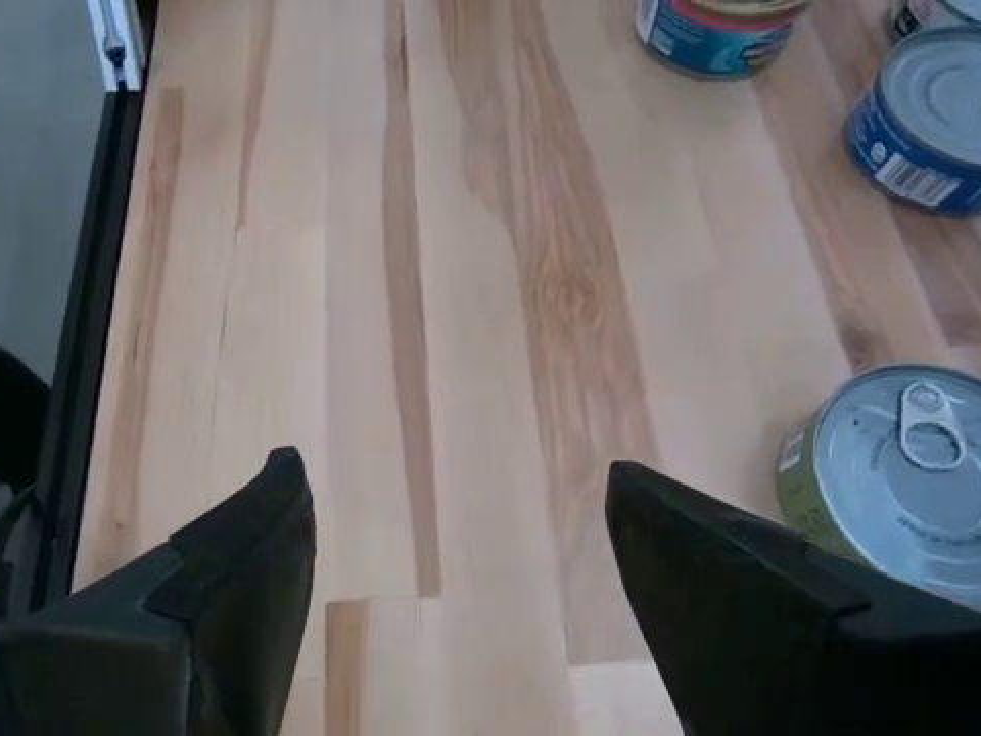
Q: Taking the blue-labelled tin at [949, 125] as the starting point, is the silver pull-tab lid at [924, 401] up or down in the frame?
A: down
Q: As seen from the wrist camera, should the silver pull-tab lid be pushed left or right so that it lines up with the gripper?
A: left
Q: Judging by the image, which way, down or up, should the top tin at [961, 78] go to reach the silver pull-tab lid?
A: down
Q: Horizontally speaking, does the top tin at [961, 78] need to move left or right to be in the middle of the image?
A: left
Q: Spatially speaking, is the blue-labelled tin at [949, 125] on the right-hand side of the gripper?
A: yes
